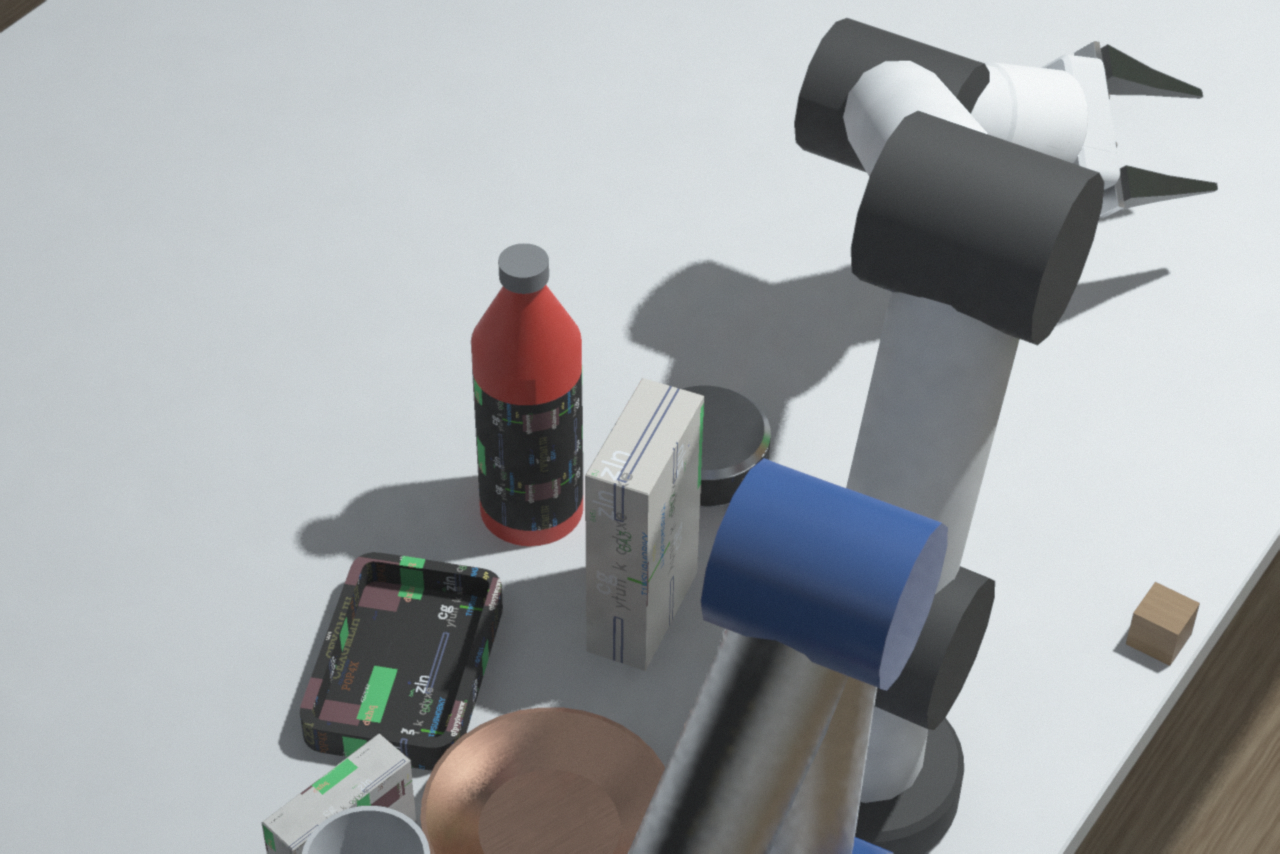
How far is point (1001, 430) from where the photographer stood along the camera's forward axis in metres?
1.68

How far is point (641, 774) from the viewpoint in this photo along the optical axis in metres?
1.46

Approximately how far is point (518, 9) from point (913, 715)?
2.831ft

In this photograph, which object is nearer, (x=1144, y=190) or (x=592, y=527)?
(x=592, y=527)

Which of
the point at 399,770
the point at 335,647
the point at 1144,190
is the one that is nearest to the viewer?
the point at 399,770

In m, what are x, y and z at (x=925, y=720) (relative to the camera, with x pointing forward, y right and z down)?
(1.325, 0.152, 0.156)

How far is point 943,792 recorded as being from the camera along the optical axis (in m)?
1.43

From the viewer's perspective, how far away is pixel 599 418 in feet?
5.51

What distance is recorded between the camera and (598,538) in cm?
146.0

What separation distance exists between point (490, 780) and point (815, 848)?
30.6 cm

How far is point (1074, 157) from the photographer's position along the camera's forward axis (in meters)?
1.64

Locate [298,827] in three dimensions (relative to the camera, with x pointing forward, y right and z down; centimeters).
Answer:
(136.0, -18.6, 21.9)

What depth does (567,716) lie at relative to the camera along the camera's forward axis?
148.1 cm

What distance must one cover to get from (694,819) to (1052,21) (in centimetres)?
102.5

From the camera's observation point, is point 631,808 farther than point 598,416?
No

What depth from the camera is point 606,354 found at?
1724 mm

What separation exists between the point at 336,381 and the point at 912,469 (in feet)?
1.83
